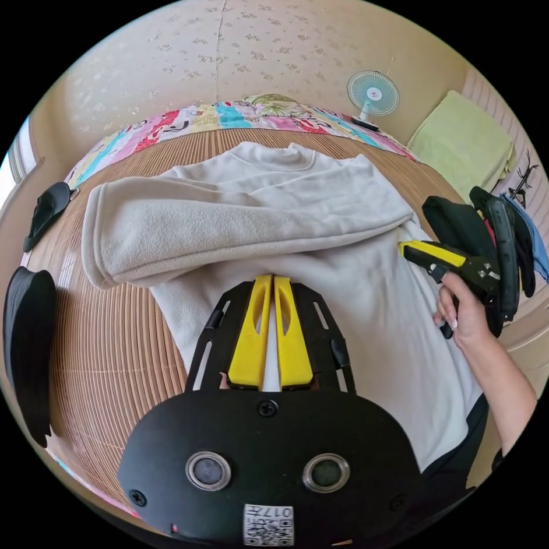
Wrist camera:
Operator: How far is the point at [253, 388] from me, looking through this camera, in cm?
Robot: 5.7 centimetres from the camera.
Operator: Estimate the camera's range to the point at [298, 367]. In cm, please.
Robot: Its depth is about 6.4 centimetres.
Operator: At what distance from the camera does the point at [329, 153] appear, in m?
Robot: It's roughly 0.371 metres from the lens.
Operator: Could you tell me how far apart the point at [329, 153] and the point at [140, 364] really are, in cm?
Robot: Approximately 56.5 centimetres.
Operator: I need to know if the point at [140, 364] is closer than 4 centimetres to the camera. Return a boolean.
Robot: false
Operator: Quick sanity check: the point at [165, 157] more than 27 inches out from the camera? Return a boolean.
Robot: false
